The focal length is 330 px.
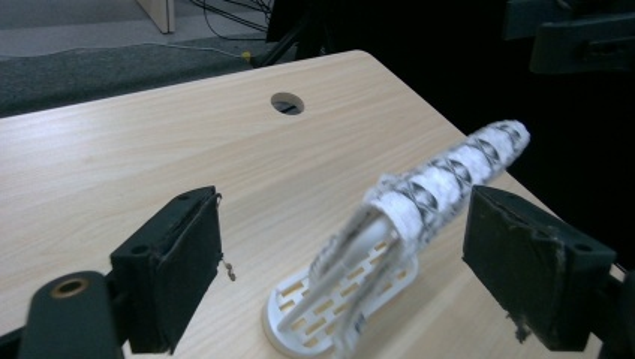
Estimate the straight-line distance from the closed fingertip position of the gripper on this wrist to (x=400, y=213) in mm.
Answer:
28

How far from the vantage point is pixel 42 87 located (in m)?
1.11

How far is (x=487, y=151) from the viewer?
17.5 cm

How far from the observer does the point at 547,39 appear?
15.3 centimetres

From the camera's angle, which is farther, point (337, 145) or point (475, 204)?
point (337, 145)

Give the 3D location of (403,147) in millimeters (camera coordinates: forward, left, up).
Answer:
(475, -125, 48)

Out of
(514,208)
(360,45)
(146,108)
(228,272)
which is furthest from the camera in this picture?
(360,45)

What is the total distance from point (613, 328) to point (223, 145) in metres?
0.37

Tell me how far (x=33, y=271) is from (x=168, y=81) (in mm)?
1229

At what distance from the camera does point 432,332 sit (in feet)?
1.02

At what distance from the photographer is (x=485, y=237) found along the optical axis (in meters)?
0.08

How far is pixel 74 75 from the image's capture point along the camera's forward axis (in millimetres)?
1186

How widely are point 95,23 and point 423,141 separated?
5.145ft

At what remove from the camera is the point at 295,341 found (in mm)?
249

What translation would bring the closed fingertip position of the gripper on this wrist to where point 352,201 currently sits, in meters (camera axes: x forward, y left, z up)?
(0.271, -0.032, -0.018)

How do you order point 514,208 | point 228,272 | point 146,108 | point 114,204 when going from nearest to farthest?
1. point 514,208
2. point 228,272
3. point 114,204
4. point 146,108

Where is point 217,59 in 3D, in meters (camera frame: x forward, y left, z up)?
(1.493, 0.460, 0.557)

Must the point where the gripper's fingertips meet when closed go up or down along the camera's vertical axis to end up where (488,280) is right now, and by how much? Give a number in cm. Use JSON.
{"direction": "down", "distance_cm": 1.8}

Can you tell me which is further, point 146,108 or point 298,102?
point 298,102

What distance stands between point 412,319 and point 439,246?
103 mm

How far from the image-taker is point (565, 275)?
2.38 inches

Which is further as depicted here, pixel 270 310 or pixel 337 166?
pixel 337 166

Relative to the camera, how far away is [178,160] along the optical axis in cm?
34.8

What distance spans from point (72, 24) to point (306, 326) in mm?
1676

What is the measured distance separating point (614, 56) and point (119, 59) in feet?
5.11

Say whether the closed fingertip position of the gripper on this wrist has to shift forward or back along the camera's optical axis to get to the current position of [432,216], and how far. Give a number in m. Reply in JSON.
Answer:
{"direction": "forward", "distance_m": 0.026}

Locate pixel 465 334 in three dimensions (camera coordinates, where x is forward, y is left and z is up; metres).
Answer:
(0.322, -0.147, -0.154)
